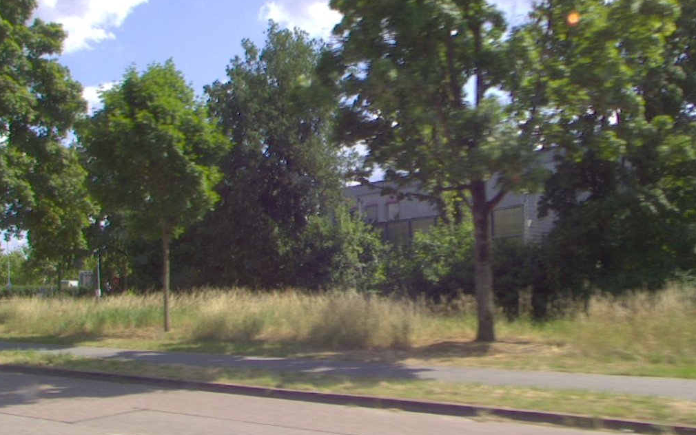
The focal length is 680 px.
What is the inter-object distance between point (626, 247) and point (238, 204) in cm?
2222

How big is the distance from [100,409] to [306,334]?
892cm

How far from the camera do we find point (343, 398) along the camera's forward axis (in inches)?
383

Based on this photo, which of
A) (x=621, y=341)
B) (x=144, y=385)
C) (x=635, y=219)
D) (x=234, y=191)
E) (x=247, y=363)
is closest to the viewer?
(x=144, y=385)

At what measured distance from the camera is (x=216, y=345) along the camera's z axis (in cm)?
1690

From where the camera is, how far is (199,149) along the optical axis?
804 inches

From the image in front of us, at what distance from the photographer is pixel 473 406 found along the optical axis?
865 cm

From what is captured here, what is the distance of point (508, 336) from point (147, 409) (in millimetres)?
10851

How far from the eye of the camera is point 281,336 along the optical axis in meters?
17.5

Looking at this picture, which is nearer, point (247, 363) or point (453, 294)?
point (247, 363)

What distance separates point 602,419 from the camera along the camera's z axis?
25.5ft

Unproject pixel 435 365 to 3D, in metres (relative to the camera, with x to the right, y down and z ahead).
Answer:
(1.71, 2.76, 12.85)

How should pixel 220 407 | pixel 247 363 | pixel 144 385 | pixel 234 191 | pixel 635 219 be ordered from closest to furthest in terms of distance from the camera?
pixel 220 407
pixel 144 385
pixel 247 363
pixel 635 219
pixel 234 191

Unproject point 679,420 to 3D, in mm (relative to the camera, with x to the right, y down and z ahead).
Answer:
(3822, 2244, 7513)

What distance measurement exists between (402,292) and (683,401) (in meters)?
21.1

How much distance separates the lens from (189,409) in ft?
30.6

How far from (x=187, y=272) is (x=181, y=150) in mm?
22705

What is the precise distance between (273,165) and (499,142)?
29.5 meters

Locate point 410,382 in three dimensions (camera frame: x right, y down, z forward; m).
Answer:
(0.99, 2.50, 10.48)

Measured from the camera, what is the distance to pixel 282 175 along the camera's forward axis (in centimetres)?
4397

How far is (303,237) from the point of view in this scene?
39319 mm

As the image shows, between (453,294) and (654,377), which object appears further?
(453,294)

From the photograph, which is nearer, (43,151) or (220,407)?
(220,407)
